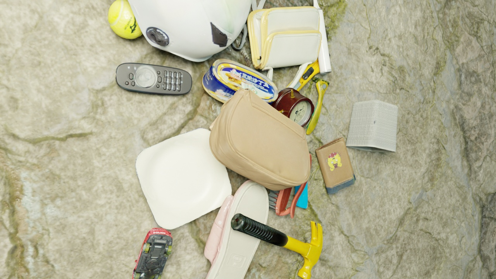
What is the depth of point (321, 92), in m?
0.804
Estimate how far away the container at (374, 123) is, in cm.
86.3
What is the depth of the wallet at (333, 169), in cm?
85.2
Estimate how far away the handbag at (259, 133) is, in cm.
65.8
